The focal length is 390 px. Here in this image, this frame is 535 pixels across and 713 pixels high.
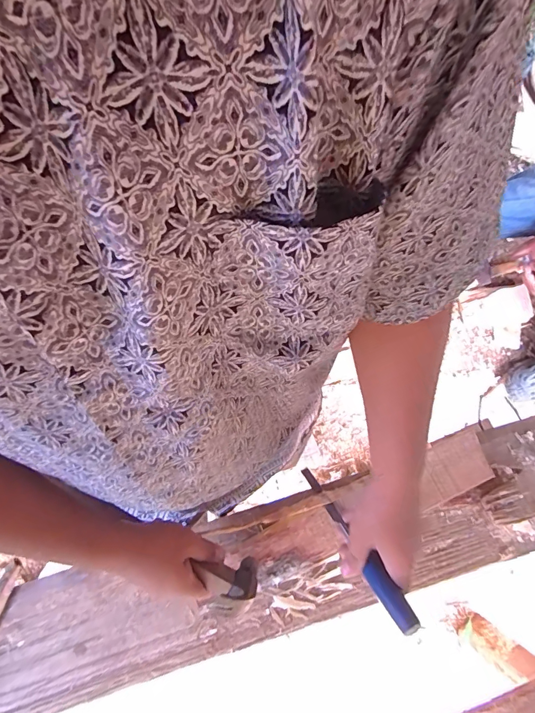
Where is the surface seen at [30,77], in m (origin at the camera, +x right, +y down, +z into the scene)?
(-0.070, -0.082, 0.116)

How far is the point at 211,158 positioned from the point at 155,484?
0.759 feet

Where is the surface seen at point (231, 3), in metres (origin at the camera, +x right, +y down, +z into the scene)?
(-0.011, -0.103, 0.115)

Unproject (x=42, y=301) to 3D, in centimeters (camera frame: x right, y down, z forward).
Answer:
(-9.5, -2.3, 16.7)

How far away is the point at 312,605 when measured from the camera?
504 mm

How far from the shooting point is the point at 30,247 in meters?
0.151

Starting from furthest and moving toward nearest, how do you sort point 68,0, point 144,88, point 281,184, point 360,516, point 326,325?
1. point 360,516
2. point 326,325
3. point 281,184
4. point 144,88
5. point 68,0

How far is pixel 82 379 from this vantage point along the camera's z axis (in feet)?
0.678

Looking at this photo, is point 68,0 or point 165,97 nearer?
point 68,0

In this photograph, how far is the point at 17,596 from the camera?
0.534m

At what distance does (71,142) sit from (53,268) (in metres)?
0.056

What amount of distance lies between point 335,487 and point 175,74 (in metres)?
0.497

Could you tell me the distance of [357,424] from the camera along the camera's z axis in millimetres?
1264

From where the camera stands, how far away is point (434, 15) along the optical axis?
5.60 inches

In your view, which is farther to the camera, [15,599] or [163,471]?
[15,599]

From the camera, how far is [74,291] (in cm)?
17.3

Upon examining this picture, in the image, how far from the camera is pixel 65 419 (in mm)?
236

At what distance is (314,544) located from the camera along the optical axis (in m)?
0.502

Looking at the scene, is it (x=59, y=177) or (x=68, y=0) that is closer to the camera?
(x=68, y=0)

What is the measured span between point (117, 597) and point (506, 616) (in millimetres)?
1337

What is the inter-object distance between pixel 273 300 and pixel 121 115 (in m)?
0.111

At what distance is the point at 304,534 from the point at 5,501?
33.9 cm

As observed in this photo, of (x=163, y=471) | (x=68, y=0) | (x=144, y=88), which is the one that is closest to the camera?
(x=68, y=0)
